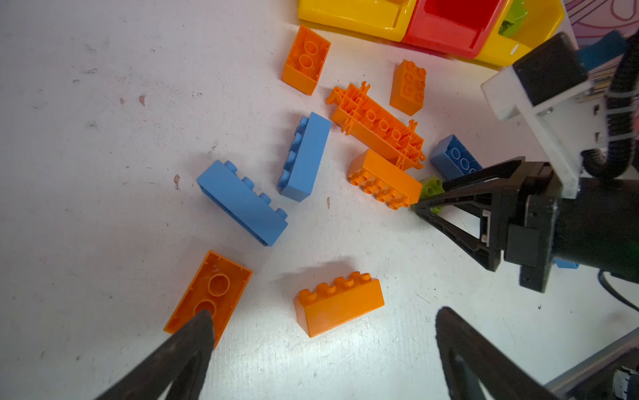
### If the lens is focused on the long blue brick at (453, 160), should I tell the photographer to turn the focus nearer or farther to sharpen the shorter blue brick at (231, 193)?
nearer

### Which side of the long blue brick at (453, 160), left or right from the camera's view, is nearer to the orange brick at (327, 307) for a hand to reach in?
left

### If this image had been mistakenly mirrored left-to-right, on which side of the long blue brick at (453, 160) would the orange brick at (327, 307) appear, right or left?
right

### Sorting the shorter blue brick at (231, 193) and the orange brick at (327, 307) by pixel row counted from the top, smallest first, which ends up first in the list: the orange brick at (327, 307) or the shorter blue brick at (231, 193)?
the shorter blue brick

